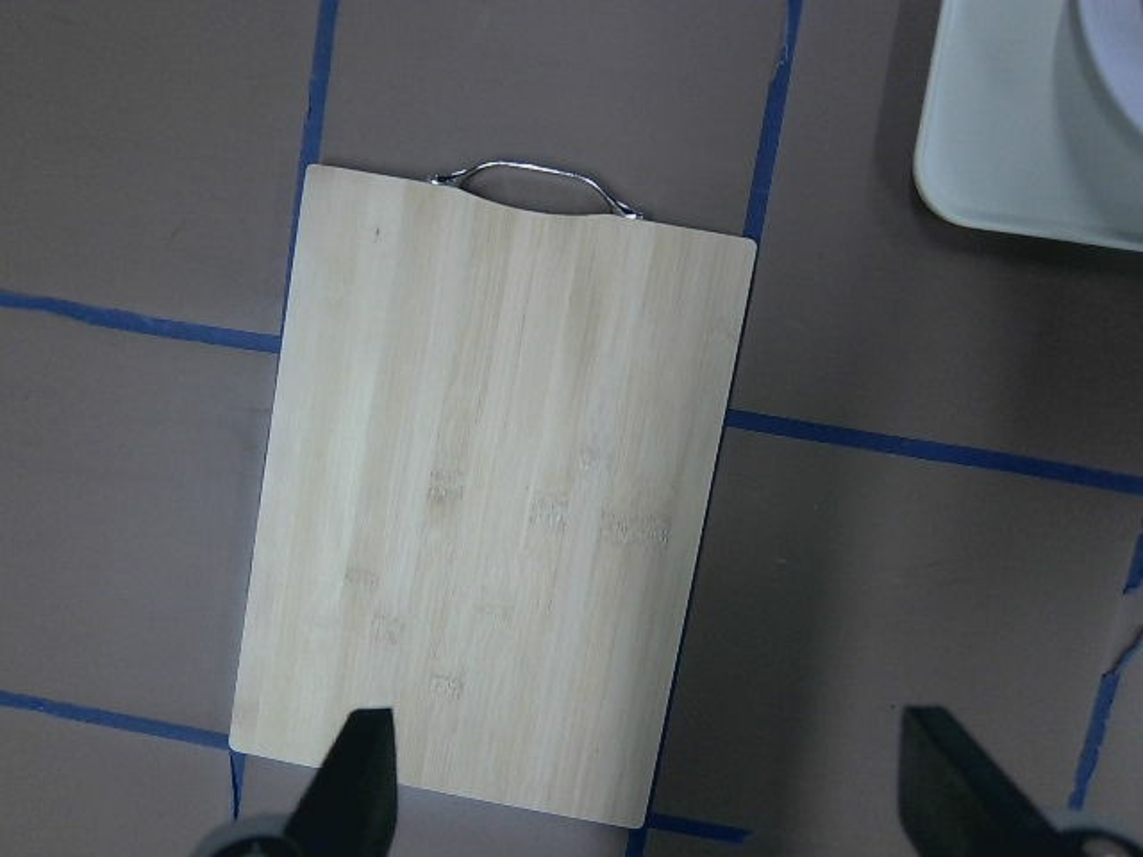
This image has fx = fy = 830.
Check whether the width of the light wooden cutting board near x=506, y=375 is under 100mm. (Y/N)
N
What's the depth of the light wooden cutting board near x=506, y=375 in this frame? Use a full sentence.
Seen from the camera, the light wooden cutting board near x=506, y=375 lies at a depth of 449mm.
